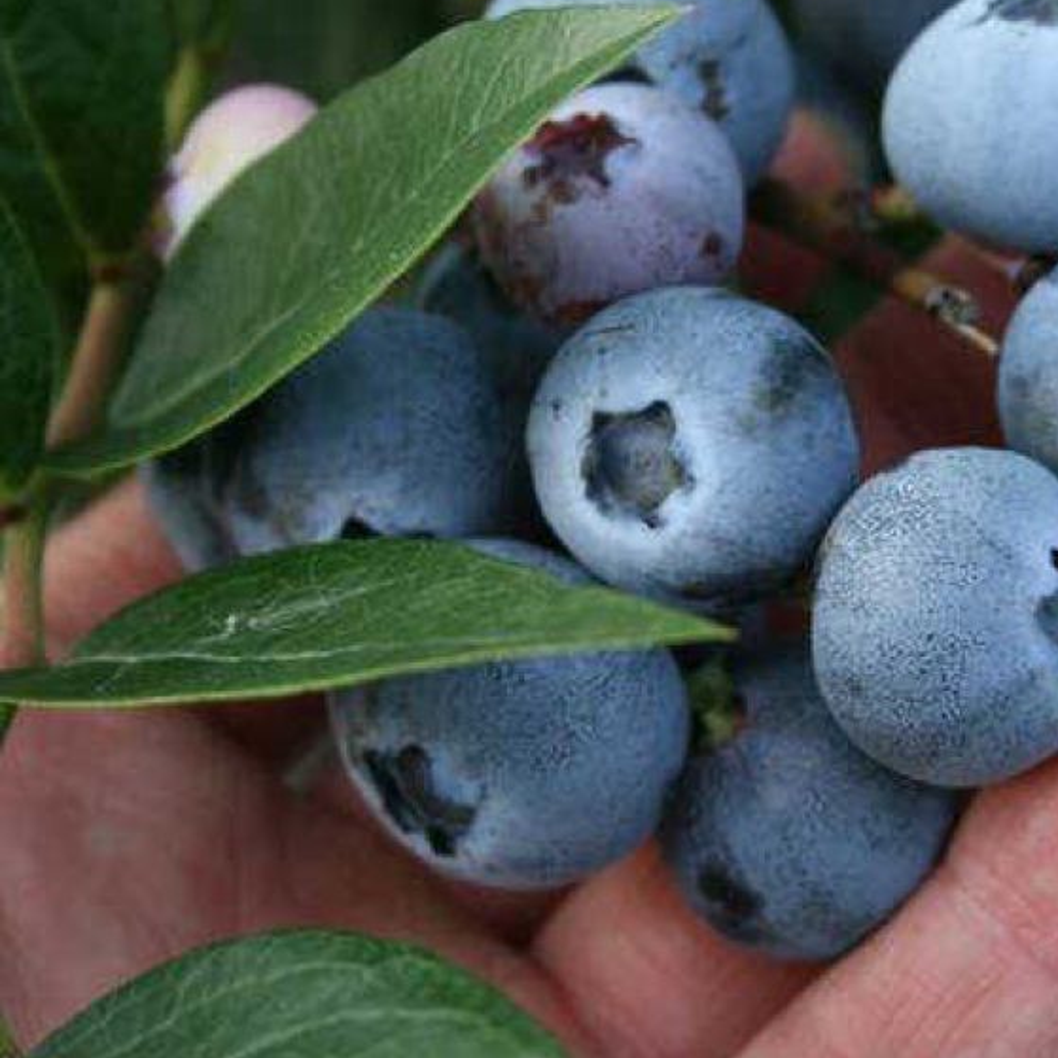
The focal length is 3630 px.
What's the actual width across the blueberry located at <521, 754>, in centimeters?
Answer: 1.9 centimeters.
